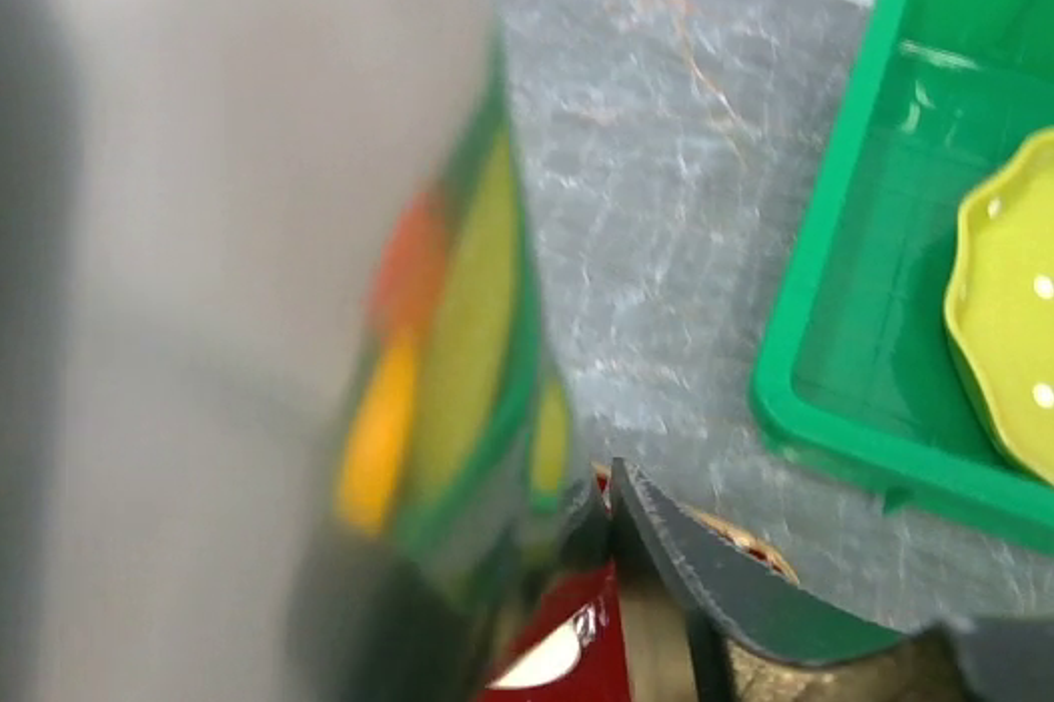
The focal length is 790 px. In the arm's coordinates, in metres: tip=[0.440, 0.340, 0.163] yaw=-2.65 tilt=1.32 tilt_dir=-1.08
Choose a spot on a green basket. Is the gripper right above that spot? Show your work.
Green basket: at (1010, 29)
Going straight down, the gripper lands at: (541, 605)
Error right in the image ≈ 0.214 m
Error up in the image ≈ 0.238 m
Image right, in the arm's axes = (cos(yaw), sin(yaw)) = (cos(-2.65), sin(-2.65)) = (-0.882, -0.472)
Image up, in the arm's axes = (-sin(yaw), cos(yaw)) = (0.472, -0.882)
Move = error right × image right + error up × image up = 0.214 × (-0.882, -0.472) + 0.238 × (0.472, -0.882) = (-0.076, -0.311) m
New position = tip + move = (0.440, 0.340) + (-0.076, -0.311) = (0.364, 0.029) m
Distance to move = √((-0.076)² + (-0.311)²) = 0.320 m
Lined up (within 0.02 m)? 0.320 ≥ 0.02, so no
